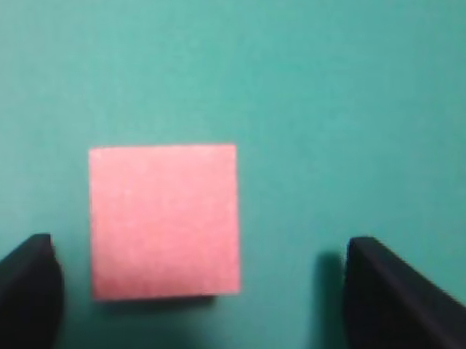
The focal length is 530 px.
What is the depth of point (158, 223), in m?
0.106
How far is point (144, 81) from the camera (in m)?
0.135
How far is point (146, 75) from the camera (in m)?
0.136
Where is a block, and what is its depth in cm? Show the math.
Pixel: (162, 201)
Opposite edges: (162, 146), (167, 297)
Size in pixels = √((167 - 162)² + (297 - 146)²) = 151 px
Real size ≈ 3.0 cm
Depth = focal length × real size / size in pixels = 530 × 3.0 / 151 = 10.5 cm
